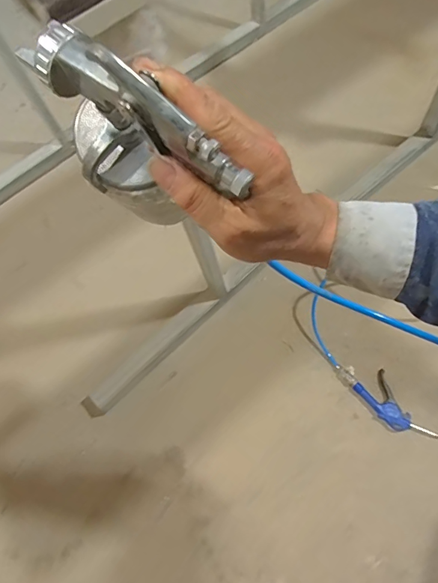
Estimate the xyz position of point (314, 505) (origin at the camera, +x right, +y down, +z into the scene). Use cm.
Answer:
(21.1, 46.9, 91.1)

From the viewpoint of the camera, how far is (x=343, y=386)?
994mm

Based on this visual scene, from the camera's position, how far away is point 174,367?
3.426 ft

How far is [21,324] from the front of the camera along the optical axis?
1.16 meters

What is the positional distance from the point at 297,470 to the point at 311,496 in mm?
59

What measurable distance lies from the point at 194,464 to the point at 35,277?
0.69 m

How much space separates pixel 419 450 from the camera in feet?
3.01

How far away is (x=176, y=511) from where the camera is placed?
94.1 centimetres

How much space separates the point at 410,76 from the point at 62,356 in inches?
56.39

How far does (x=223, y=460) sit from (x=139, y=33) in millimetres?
857

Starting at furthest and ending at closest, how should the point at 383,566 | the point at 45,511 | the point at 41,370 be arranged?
the point at 41,370 > the point at 45,511 > the point at 383,566

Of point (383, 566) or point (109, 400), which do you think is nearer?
point (383, 566)

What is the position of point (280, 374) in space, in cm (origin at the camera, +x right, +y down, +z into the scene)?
(15.4, 20.8, 103.1)

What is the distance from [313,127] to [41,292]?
0.97m

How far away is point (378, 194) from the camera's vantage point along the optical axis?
3.785 feet

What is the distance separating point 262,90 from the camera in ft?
4.97

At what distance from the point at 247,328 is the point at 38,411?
1.813 feet

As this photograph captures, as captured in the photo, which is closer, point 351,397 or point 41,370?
point 351,397

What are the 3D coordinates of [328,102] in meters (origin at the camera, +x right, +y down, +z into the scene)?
(0.404, -0.697, 1.495)

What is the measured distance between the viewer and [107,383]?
40.79 inches

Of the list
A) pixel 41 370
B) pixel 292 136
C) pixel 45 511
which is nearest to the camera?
pixel 45 511

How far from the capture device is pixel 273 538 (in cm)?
89.8

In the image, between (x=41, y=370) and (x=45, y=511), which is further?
(x=41, y=370)
